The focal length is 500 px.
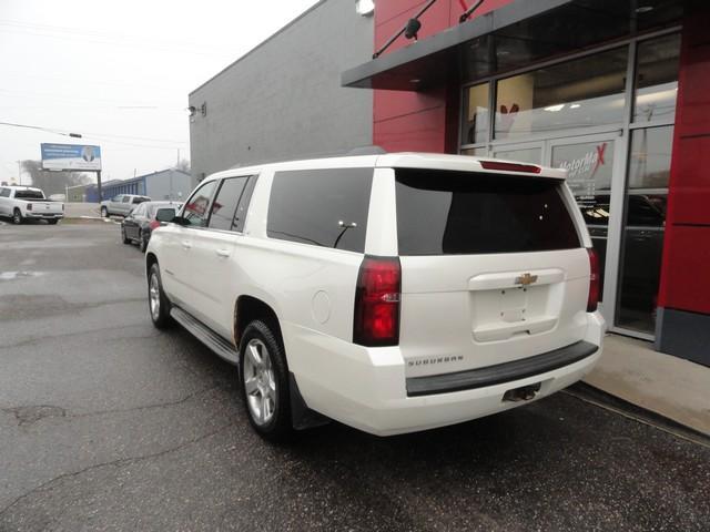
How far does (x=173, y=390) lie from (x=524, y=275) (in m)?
3.00

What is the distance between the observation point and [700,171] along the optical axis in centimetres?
491

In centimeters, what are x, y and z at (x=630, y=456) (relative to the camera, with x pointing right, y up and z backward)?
(182, -125, -327)

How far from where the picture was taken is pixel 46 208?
88.1 ft

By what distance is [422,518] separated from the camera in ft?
8.42

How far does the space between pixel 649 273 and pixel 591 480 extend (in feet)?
12.2

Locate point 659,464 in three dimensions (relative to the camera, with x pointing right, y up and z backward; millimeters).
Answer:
(1945, -1272, -3170)

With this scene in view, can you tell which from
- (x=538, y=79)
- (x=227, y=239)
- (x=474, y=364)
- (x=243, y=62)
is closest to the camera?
(x=474, y=364)

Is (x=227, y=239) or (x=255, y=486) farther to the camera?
(x=227, y=239)

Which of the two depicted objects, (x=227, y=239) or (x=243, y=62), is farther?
(x=243, y=62)

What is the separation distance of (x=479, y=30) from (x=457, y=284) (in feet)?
15.2

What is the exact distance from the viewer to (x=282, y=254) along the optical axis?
3.13m

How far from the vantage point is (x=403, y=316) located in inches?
95.9

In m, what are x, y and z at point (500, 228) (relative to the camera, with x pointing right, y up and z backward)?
(0.84, 0.21, -2.84)

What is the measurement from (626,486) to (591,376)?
5.54 feet

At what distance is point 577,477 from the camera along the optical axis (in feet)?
9.83

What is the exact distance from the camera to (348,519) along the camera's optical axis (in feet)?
8.37

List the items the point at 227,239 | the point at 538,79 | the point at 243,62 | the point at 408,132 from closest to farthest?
the point at 227,239, the point at 538,79, the point at 408,132, the point at 243,62

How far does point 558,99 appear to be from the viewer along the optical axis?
22.9ft

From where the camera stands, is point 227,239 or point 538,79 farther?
point 538,79

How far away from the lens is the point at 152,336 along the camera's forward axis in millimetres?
5805

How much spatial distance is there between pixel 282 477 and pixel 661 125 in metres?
5.46

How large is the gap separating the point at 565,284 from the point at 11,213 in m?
31.2
